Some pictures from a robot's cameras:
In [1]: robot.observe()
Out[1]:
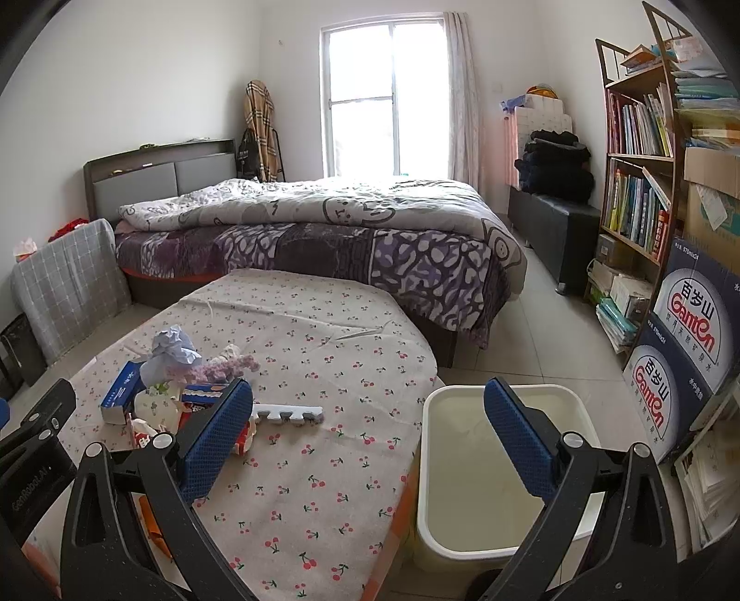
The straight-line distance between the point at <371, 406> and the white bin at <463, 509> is 0.244 m.
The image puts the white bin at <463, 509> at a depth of 0.341 m.
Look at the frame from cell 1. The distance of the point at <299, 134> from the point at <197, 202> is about 1.532 m.
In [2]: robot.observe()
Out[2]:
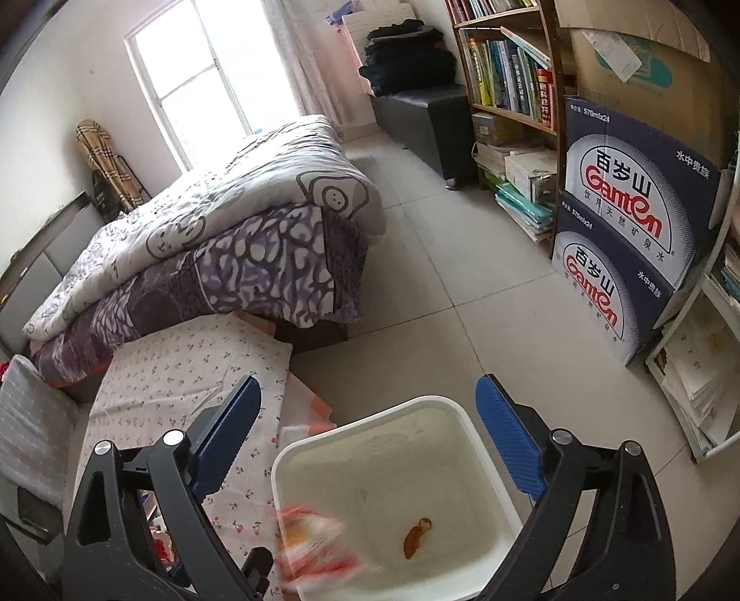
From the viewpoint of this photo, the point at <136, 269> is 0.558 m away.
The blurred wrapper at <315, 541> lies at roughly 0.241 m from the camera.
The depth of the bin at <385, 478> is 0.389 m.
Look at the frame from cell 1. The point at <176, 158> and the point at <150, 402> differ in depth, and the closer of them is the point at <150, 402>.
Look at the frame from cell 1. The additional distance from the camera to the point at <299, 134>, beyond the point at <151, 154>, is 1.107 m.
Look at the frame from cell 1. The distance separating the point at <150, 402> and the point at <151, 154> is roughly 2.102 m.
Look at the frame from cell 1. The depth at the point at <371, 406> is 0.327 m.
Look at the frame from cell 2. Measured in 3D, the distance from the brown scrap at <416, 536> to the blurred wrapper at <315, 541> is 0.162 m.
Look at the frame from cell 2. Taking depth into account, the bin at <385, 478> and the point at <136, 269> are 0.752 m apart.
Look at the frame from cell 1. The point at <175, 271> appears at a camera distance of 0.885 m.
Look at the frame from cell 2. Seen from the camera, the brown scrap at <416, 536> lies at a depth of 0.309 m.
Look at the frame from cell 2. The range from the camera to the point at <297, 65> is 1.535 m.
